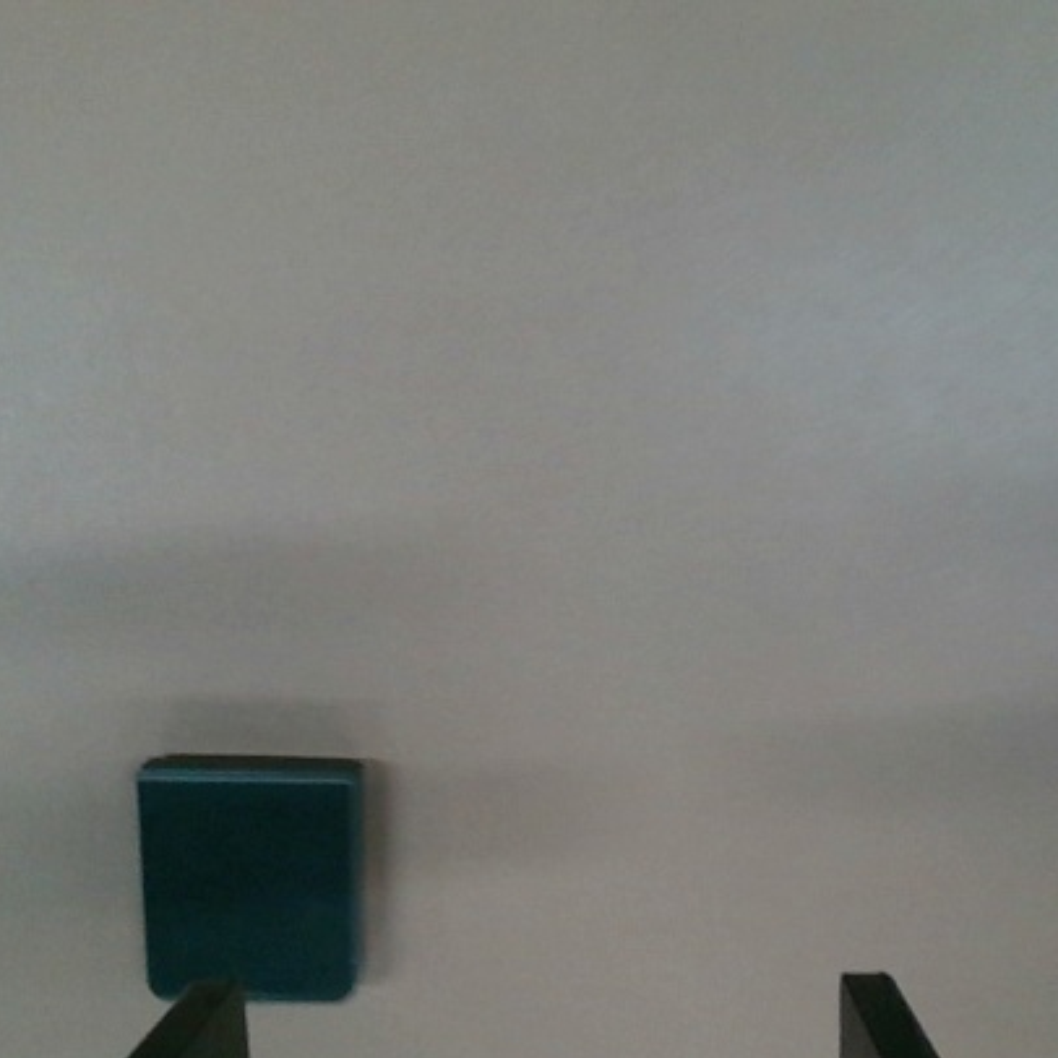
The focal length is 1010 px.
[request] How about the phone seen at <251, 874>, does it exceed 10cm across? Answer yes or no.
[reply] no
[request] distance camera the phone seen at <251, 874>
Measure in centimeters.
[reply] 33.3
